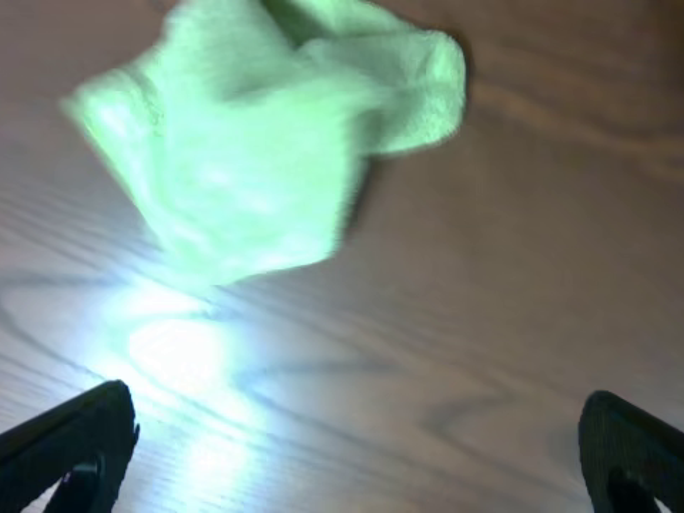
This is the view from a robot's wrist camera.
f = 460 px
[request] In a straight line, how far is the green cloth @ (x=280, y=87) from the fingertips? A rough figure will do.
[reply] 23 cm
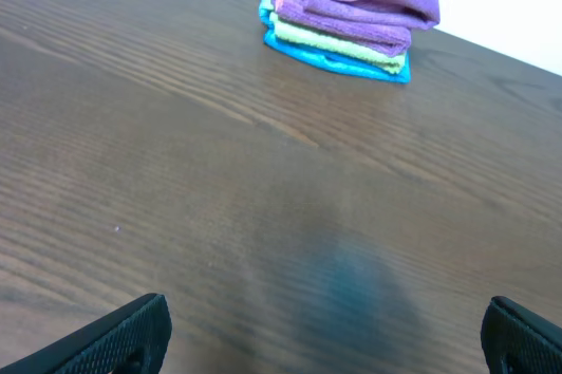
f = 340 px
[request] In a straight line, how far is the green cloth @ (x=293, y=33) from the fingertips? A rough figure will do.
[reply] 33 cm
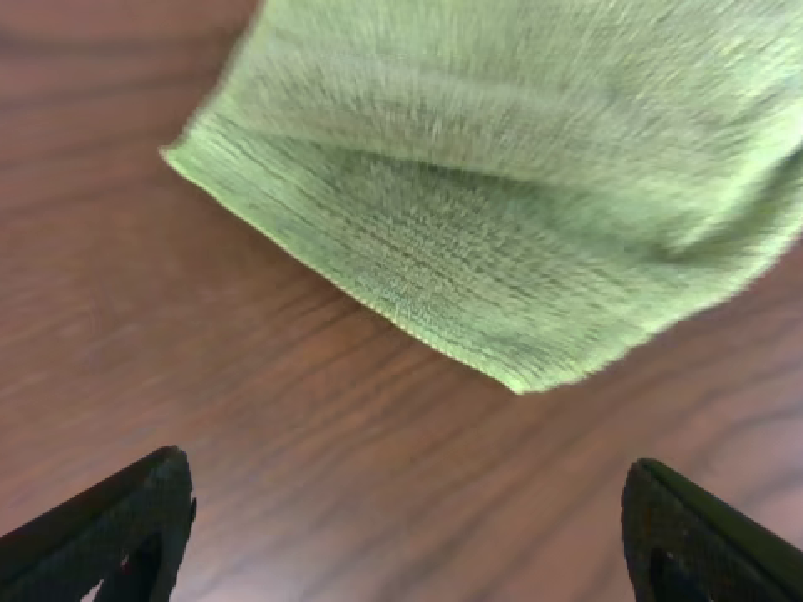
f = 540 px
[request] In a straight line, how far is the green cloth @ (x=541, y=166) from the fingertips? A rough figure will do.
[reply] 11 cm
